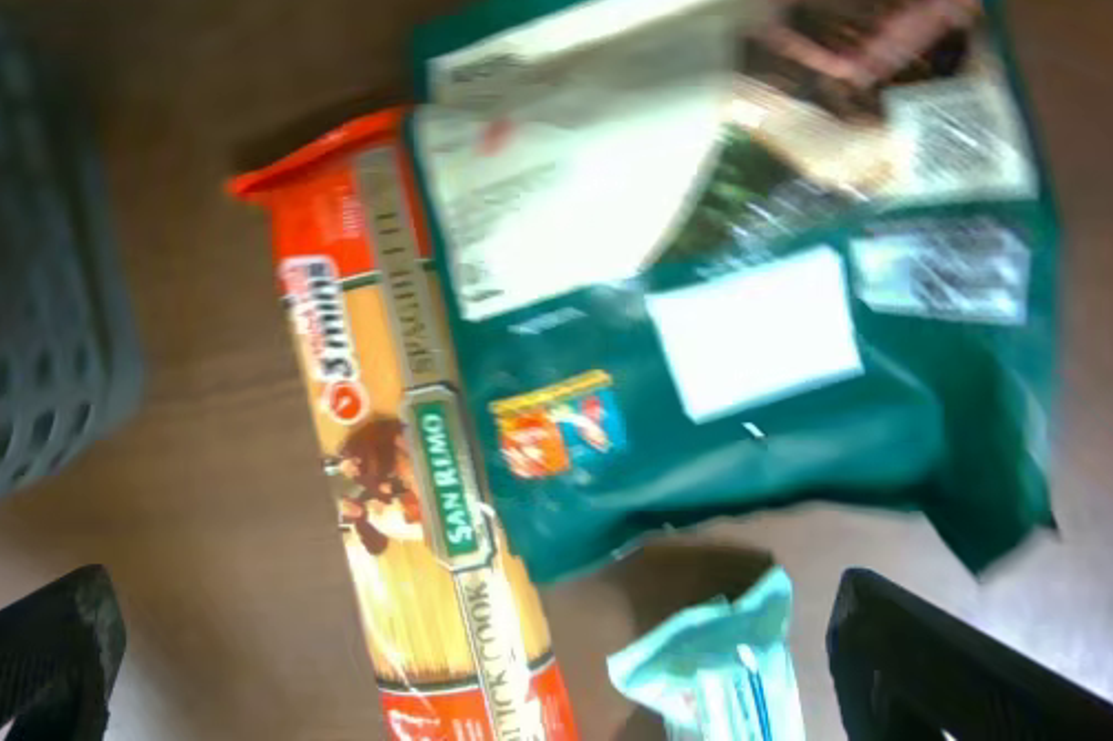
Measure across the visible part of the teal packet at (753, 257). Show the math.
Real size ≈ 18.6 cm
Opposite edges: (440, 266), (1057, 250)
Size in pixels = sqrt((1057 - 440)^2 + (266 - 250)^2) = 617 px
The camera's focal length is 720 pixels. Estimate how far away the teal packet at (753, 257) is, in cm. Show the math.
Depth = focal length * real size / size in pixels = 720 * 18.6 / 617 = 21.7 cm
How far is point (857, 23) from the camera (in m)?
0.216
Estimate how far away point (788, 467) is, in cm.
25.0
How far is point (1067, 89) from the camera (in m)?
0.260
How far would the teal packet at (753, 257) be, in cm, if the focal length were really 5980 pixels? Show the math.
Depth = focal length * real size / size in pixels = 5980 * 18.6 / 617 = 180.3 cm
